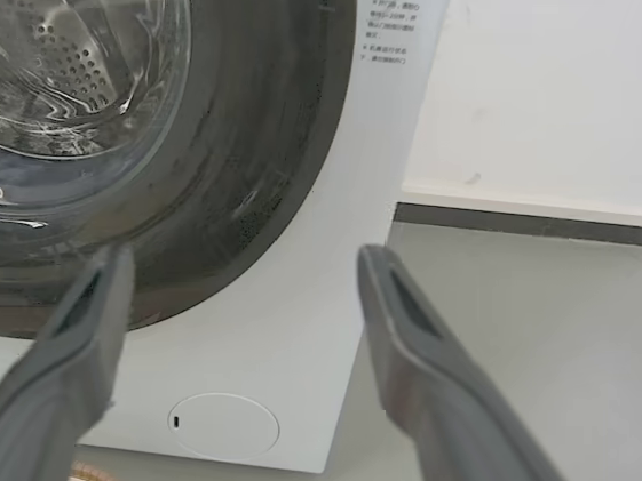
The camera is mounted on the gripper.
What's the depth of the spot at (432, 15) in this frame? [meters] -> 0.356 m.
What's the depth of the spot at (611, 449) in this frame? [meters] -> 0.751 m.
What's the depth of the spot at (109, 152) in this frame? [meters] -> 0.421 m.
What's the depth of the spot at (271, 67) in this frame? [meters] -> 0.332 m.
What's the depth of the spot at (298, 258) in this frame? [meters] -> 0.457 m.
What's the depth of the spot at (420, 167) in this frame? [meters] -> 1.084 m.
